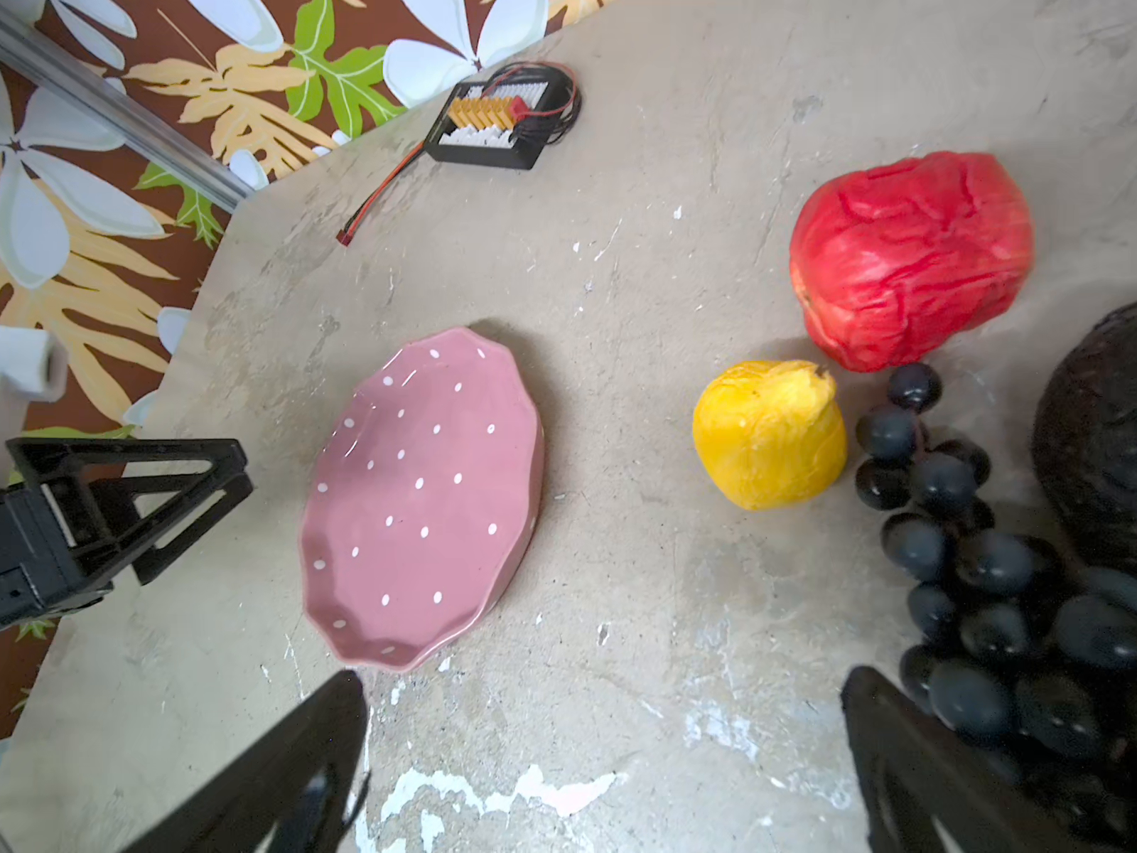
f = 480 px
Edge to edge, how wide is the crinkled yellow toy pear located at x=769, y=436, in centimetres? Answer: 5.4 cm
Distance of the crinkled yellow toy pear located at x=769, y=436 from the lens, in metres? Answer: 0.171 m
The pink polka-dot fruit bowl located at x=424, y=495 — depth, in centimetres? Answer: 30.2 cm
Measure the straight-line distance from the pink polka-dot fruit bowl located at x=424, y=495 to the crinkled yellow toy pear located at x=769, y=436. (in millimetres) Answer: 219 mm
